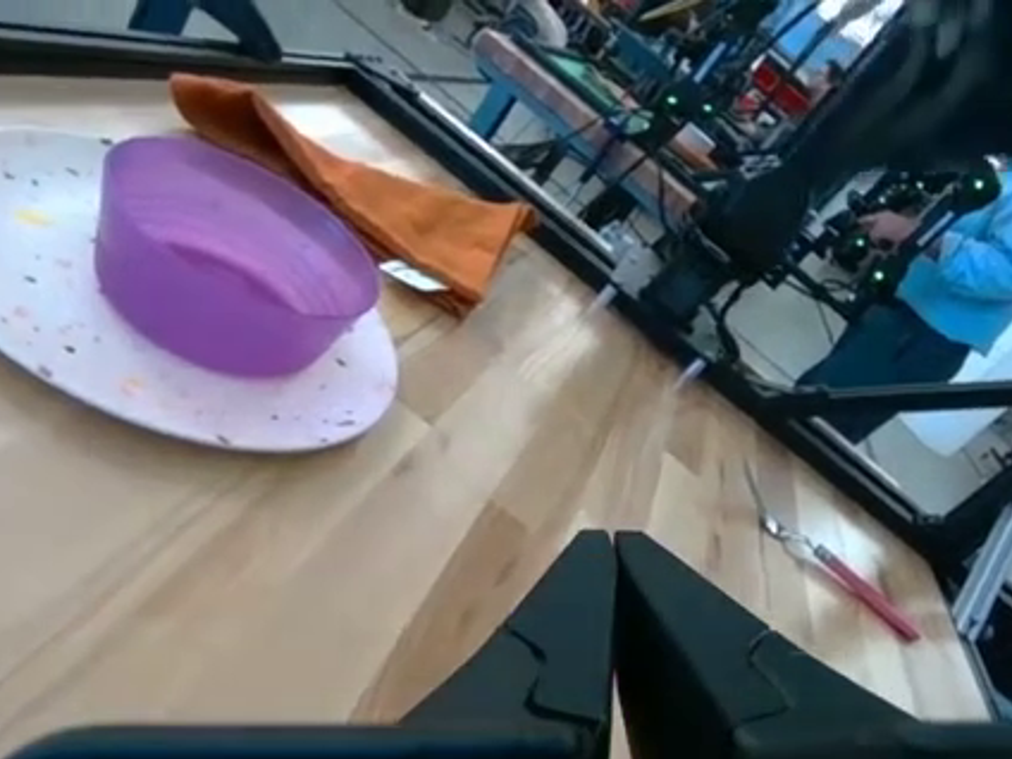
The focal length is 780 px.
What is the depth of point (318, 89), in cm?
65.5
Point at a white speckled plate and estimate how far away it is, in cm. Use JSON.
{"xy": [1, 194], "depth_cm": 30.5}
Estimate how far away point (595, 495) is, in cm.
43.8
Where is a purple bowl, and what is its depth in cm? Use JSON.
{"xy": [196, 275], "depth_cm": 28.2}
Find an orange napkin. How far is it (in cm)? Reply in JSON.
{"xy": [423, 225], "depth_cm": 54.7}
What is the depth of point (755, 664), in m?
0.067
